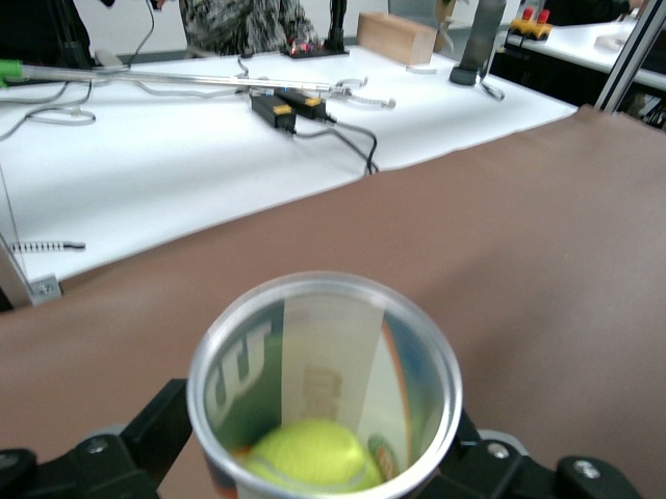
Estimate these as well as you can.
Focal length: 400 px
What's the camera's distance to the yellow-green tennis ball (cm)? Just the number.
14.5
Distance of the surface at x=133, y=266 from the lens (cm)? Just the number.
41.8
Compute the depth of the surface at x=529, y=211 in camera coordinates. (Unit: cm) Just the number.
58.0
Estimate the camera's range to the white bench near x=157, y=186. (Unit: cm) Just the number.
55.9
